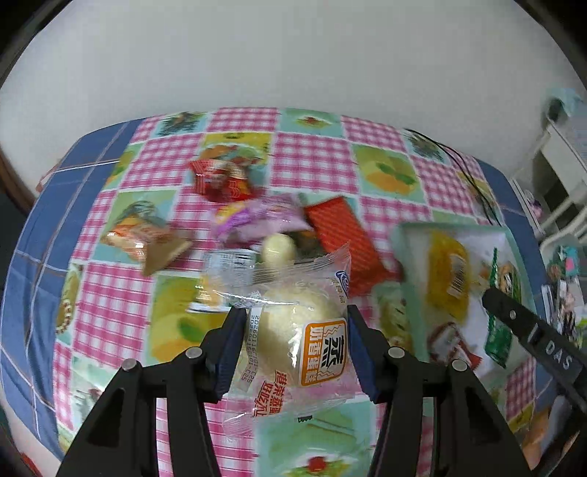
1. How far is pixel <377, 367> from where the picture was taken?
7 cm
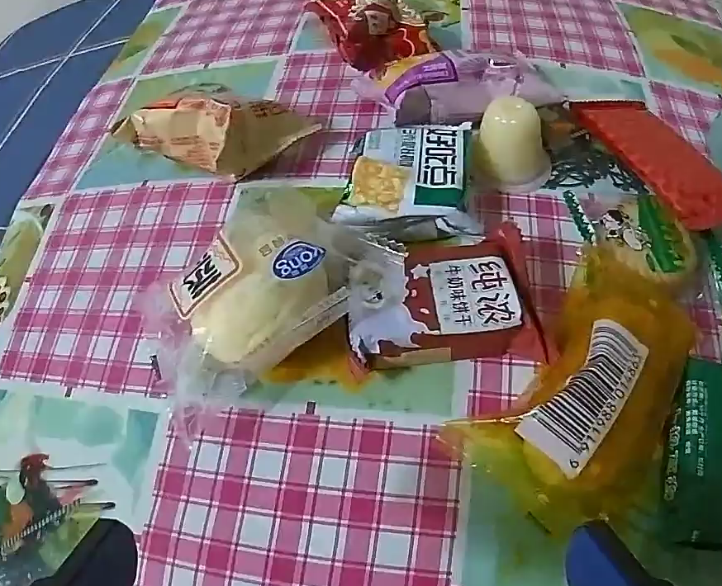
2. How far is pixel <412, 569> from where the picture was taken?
16 cm
